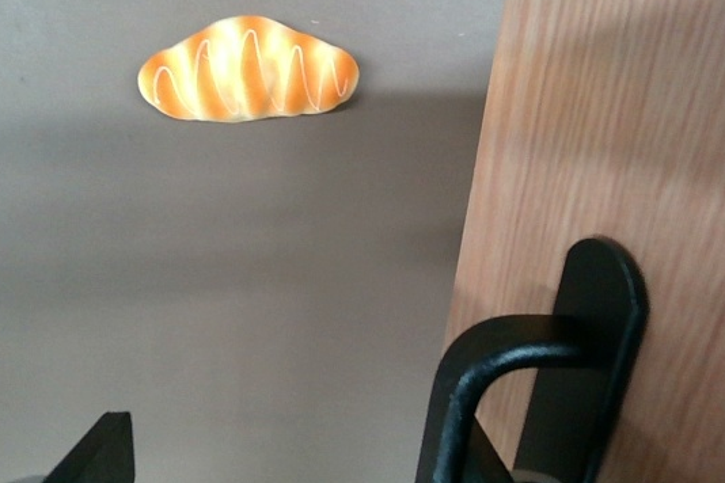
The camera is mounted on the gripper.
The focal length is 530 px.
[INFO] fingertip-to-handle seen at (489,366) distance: 0.068 m
